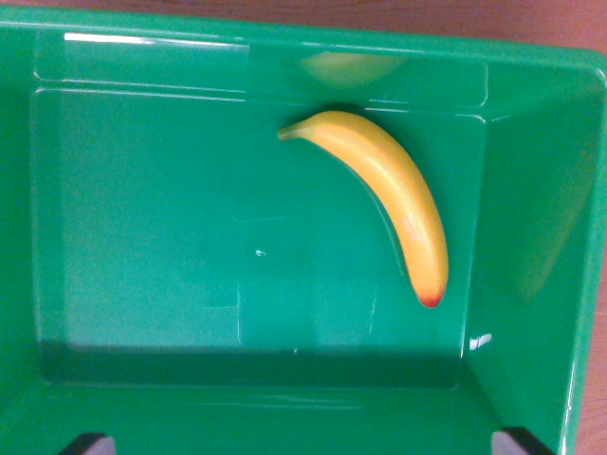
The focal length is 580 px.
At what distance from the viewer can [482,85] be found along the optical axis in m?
0.380

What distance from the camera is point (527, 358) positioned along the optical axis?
1.333 feet

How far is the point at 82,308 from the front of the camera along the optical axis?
45.5 cm

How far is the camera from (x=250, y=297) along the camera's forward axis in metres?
0.465

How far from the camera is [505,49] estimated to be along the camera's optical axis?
31.8cm

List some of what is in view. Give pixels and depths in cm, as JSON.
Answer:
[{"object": "green plastic bin", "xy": [142, 237], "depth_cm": 45.0}, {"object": "yellow banana", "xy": [391, 194], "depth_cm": 42.4}]

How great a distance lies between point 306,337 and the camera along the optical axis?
18.69 inches

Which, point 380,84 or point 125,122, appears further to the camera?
point 125,122

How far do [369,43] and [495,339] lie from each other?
0.254m

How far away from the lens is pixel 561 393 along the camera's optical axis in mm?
371

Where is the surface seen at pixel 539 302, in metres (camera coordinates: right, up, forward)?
(0.157, -0.047, 0.395)

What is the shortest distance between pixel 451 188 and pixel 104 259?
279 millimetres

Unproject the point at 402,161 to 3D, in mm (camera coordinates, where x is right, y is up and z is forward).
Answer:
(69, 53, 421)

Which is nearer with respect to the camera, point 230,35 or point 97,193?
point 230,35

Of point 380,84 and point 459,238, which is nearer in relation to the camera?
point 380,84

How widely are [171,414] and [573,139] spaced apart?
0.342m

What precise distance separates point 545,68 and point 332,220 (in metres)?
0.192

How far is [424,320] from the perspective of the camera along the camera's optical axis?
18.95 inches
